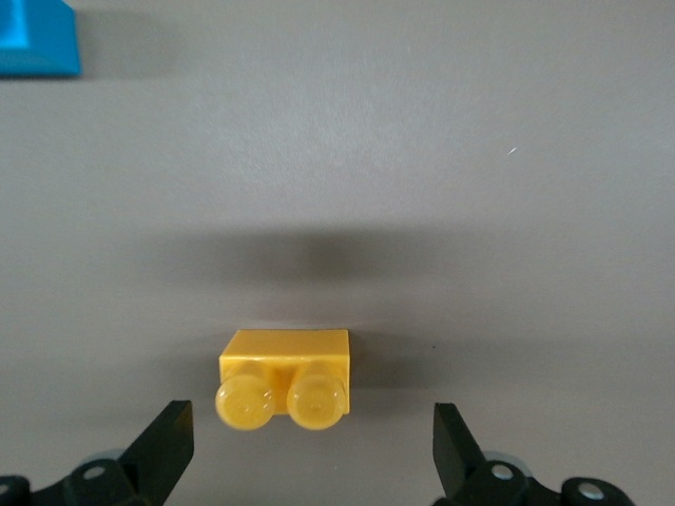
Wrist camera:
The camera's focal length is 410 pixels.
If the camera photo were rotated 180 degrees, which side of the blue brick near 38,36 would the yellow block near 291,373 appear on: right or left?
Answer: Left.
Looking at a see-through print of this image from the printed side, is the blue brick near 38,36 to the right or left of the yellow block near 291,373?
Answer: Left.
